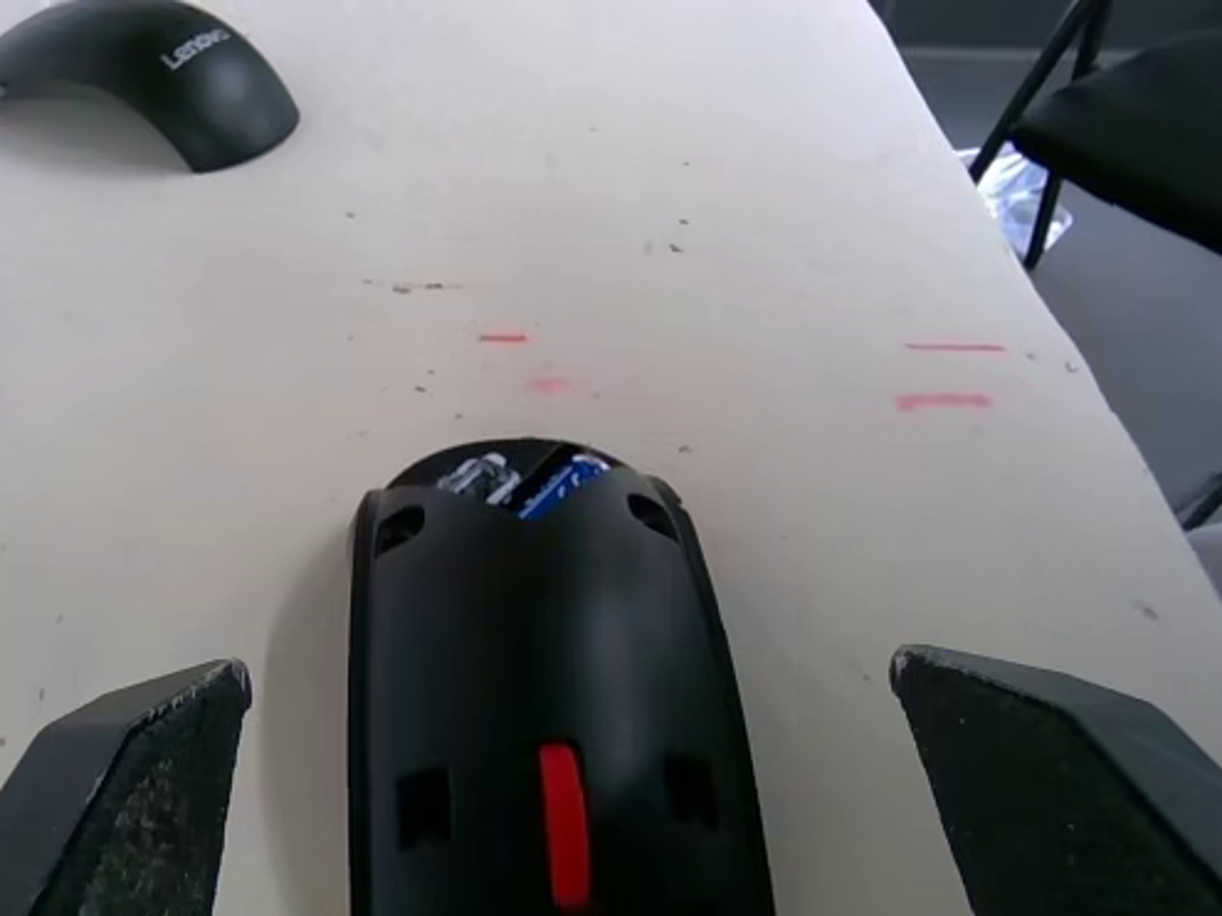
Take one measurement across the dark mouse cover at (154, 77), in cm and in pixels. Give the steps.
Real span ≈ 9.0 cm
Opposite edges: (0, 36), (298, 116)
Span in the image = √((298 − 0)² + (116 − 36)²) = 309 px
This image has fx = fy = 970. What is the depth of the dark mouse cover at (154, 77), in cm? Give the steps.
Depth = focal length × real span / span in the image = 970 × 9.0 / 309 = 28.3 cm
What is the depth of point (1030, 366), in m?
0.217
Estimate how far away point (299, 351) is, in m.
0.218
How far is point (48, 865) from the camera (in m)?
0.062
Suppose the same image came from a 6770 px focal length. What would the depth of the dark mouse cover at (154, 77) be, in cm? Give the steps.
Depth = focal length × real span / span in the image = 6770 × 9.0 / 309 = 197.2 cm
